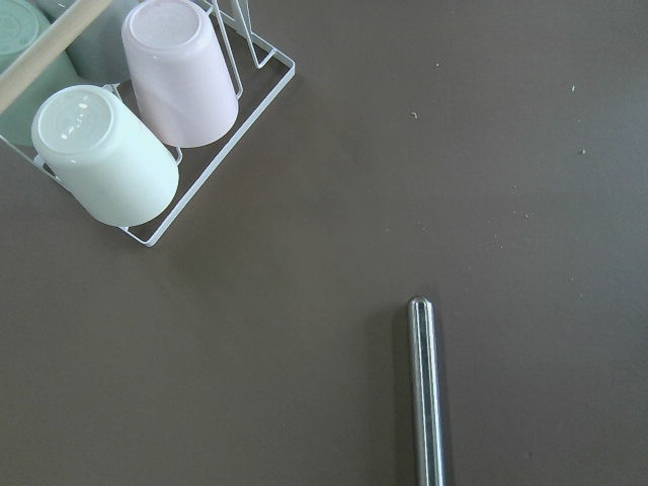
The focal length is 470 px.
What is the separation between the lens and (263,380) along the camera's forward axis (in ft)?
1.362

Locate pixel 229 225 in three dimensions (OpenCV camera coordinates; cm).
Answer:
(-8.9, -1.9, 44.2)

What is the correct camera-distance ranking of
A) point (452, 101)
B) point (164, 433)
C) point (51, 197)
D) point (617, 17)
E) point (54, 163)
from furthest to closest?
point (617, 17) → point (452, 101) → point (51, 197) → point (164, 433) → point (54, 163)

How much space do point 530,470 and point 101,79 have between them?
48.7 centimetres

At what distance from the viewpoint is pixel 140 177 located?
31.5cm

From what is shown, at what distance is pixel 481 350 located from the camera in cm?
43.4

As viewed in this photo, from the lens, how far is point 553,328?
44.3 centimetres

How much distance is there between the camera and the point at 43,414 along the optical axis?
1.302 ft

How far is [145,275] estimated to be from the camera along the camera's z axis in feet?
1.399

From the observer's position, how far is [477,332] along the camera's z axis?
0.437 meters

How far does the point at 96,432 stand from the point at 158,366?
0.238ft

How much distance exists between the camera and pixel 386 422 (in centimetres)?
41.5

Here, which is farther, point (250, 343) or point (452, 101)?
point (452, 101)

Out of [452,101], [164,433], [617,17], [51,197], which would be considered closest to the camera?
[164,433]

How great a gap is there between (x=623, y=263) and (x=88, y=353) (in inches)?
19.94

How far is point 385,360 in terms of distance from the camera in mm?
426

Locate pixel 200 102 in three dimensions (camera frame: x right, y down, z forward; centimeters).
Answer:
(-8.6, -10.0, 33.0)

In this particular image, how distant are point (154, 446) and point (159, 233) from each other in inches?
7.25

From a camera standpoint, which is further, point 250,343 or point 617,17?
point 617,17

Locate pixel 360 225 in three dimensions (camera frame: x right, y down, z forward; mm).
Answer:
(35, -19, 450)

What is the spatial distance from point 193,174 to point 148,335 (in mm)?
154

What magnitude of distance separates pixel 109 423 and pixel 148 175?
0.223m

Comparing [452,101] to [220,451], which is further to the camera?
[452,101]
